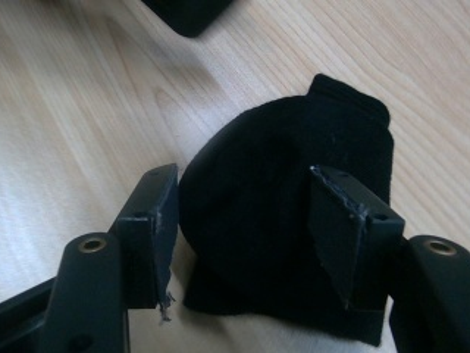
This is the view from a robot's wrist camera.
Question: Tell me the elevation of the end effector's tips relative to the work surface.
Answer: Approx. 2.0cm

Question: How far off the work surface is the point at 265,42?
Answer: Approx. 0.0cm

